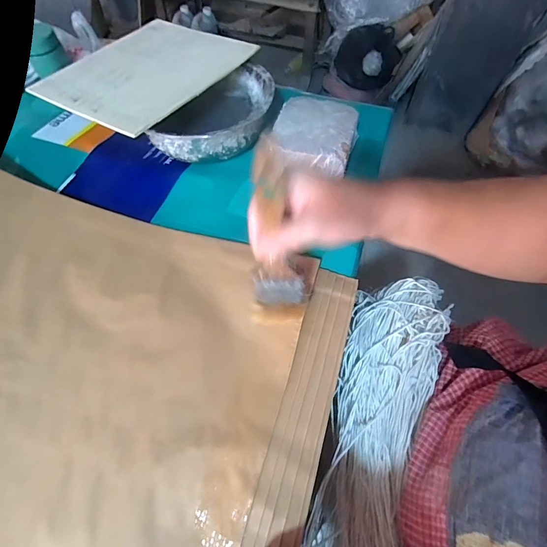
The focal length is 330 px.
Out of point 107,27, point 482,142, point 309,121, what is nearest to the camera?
point 309,121

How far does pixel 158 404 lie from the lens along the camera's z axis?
1.051ft

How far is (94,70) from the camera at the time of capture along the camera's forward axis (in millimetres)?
506

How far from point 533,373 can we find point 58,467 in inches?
18.95

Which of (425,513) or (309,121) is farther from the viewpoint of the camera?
(309,121)

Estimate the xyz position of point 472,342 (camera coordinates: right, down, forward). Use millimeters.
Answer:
(243, 84, 404)

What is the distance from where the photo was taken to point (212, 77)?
0.503 metres

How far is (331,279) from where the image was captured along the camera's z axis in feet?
1.288

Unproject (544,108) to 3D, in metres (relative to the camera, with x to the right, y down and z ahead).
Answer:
(0.946, -0.576, 1.154)

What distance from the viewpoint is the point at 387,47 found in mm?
1673

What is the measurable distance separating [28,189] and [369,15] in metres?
1.793

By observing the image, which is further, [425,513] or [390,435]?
[390,435]

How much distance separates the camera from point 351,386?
0.427m

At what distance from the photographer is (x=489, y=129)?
1.321 metres

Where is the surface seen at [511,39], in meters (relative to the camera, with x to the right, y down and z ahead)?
(0.849, -0.835, 1.179)

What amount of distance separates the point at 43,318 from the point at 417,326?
1.436 feet

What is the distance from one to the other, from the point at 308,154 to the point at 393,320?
246 mm

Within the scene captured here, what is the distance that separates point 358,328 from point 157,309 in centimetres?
26.4

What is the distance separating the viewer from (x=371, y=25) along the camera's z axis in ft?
5.284

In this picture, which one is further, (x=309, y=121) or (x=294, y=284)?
(x=309, y=121)

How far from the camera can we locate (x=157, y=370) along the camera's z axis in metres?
0.337

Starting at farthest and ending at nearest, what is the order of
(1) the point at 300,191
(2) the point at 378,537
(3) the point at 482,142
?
(3) the point at 482,142
(2) the point at 378,537
(1) the point at 300,191

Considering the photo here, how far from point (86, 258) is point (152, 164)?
19.4 cm
